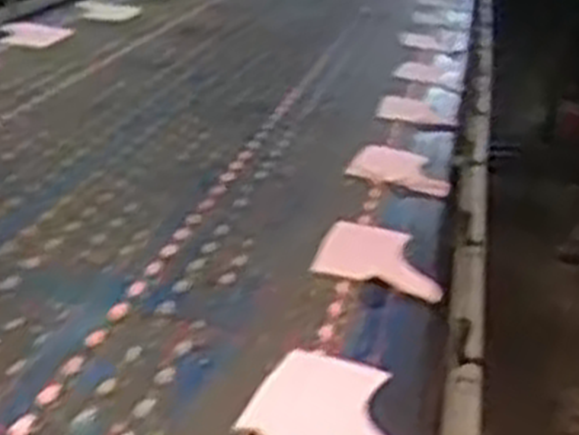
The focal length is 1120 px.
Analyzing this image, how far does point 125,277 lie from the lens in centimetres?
152.5

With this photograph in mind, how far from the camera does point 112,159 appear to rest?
2001mm

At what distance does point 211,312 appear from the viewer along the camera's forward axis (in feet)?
4.703

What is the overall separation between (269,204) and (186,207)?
19.5 cm

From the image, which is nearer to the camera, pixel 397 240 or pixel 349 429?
pixel 349 429

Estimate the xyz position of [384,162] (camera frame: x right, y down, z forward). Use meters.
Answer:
(0.190, -0.110, 2.220)

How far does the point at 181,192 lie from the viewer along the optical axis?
192.9 cm

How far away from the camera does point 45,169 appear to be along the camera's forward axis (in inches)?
77.27

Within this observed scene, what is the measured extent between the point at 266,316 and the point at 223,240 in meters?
0.297

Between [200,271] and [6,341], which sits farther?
[200,271]

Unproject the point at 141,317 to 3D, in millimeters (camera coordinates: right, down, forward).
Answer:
(-184, 125, 1396)

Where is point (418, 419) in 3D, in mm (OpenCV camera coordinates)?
(158, 248, 1358)

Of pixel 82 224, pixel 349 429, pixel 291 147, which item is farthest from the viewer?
pixel 291 147

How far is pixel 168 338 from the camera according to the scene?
1352mm

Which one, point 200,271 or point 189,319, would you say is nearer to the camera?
point 189,319

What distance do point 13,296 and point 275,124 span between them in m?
1.017

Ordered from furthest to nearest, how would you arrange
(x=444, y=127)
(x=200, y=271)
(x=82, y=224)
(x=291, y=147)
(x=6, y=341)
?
(x=444, y=127) > (x=291, y=147) > (x=82, y=224) > (x=200, y=271) > (x=6, y=341)

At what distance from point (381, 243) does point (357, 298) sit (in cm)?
25.1

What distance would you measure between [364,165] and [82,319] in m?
0.927

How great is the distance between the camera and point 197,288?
1501 millimetres

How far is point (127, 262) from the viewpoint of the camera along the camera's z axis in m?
1.578

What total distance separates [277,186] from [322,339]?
0.732 meters

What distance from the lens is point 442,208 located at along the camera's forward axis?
2.001 metres
